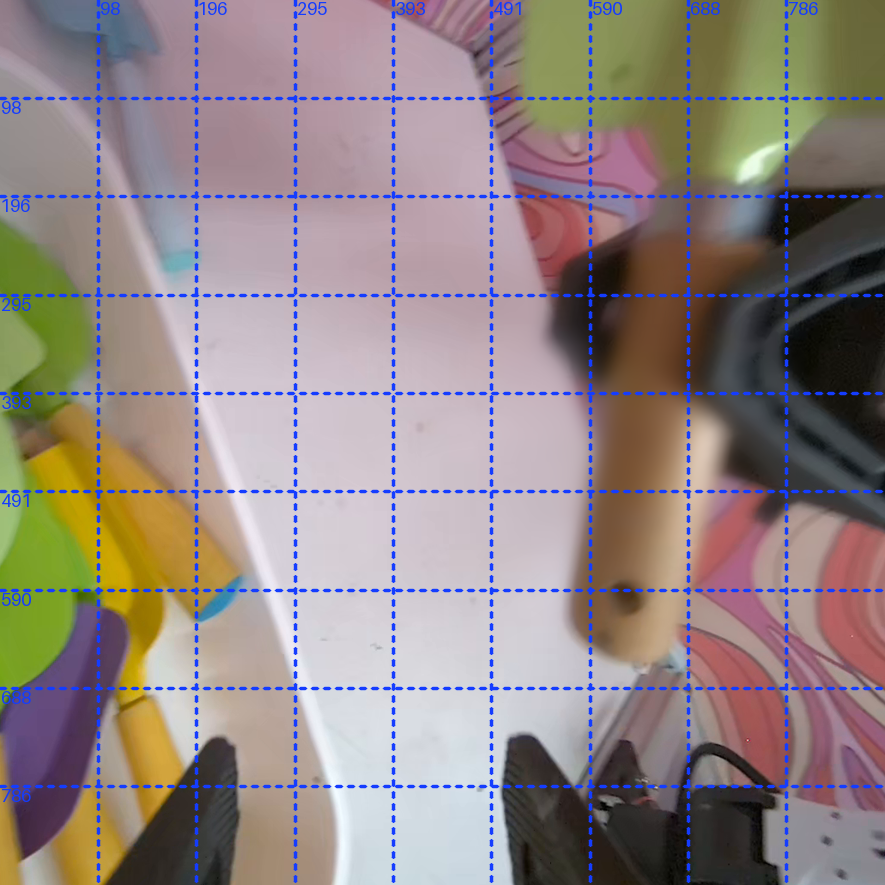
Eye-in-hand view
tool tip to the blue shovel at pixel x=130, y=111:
34.1 cm
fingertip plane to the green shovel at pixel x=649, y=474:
3.7 cm
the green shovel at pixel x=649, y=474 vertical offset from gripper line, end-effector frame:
3.2 cm up
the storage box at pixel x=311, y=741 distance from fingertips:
16.0 cm
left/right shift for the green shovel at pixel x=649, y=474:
5.6 cm to the right
